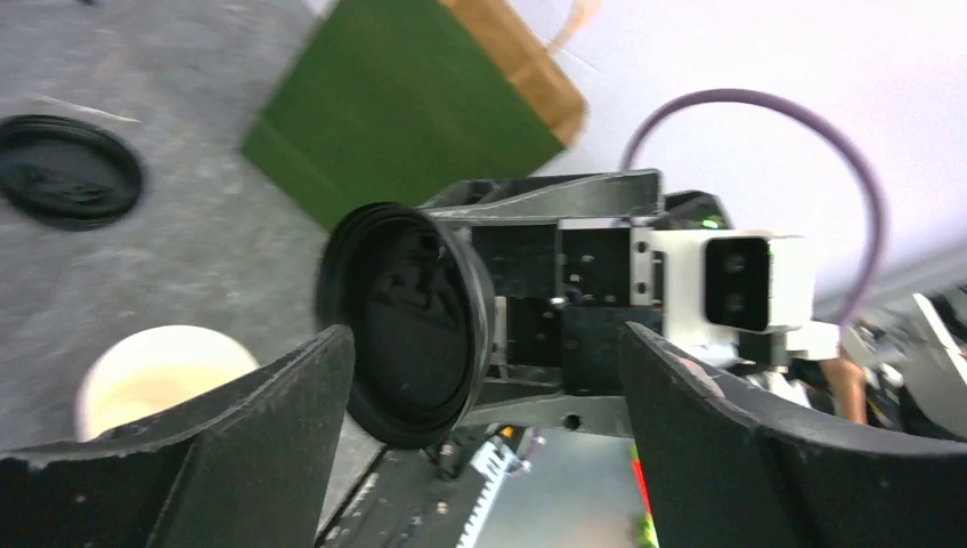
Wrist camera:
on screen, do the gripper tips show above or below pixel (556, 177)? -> below
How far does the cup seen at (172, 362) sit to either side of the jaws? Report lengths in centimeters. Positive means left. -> 18.7
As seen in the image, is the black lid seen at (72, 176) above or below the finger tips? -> above
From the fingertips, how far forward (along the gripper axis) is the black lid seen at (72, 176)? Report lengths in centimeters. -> 21.1
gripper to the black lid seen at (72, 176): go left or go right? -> left
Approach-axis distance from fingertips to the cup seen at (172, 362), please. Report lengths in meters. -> 0.066
